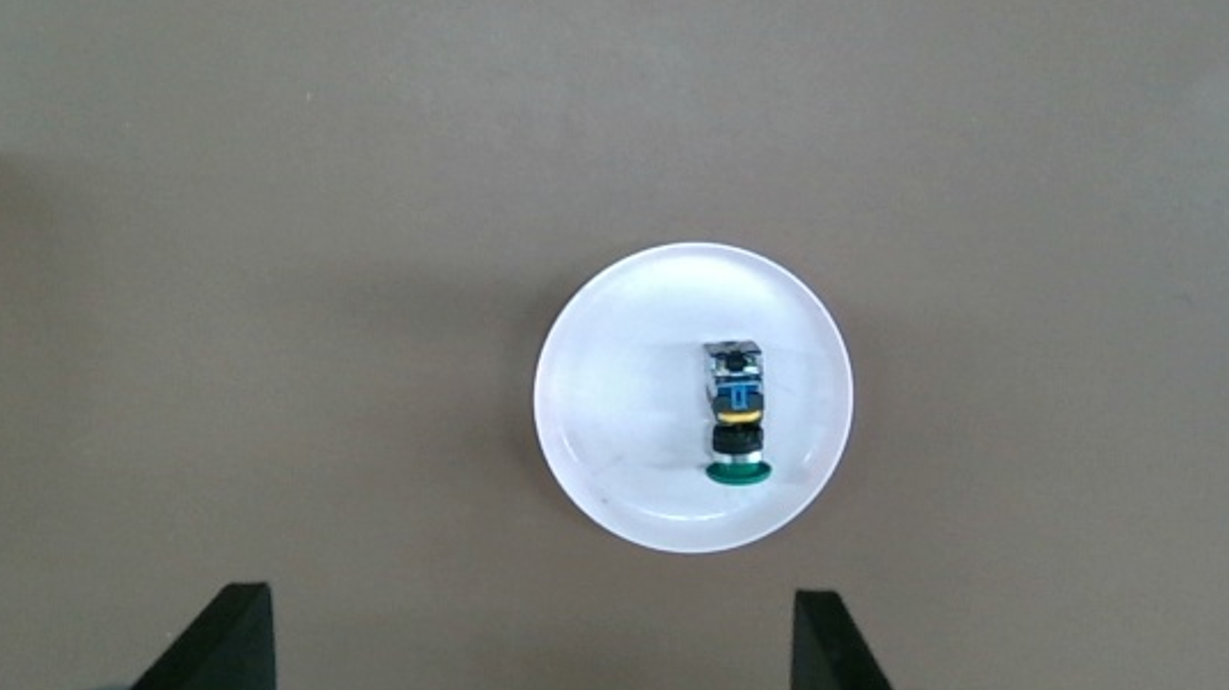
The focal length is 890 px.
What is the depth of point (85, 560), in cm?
55.0
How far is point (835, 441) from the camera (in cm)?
52.2
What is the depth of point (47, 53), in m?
0.51
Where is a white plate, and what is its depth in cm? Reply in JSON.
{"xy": [622, 411], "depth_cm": 53.0}
